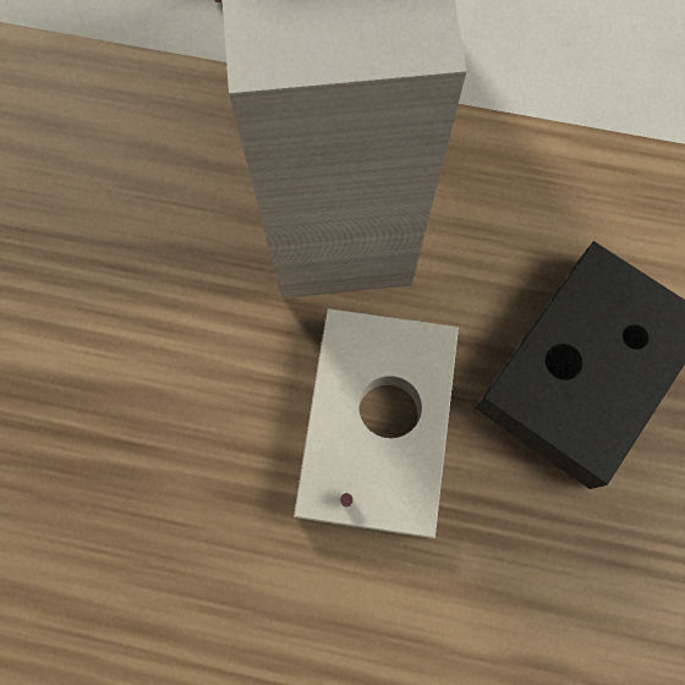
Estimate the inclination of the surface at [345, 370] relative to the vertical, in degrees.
90°

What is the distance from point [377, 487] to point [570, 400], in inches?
3.2 inches

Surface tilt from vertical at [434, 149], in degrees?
0°

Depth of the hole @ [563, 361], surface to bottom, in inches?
0.8 inches

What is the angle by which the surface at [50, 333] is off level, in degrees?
0°

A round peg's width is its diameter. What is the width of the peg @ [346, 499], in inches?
0.2 inches

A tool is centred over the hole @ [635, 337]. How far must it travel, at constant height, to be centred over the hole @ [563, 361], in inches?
1.2 inches

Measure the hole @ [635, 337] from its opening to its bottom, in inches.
0.5 inches

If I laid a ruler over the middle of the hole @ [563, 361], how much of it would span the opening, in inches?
0.6 inches

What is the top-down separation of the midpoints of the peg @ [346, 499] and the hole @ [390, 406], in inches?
1.6 inches

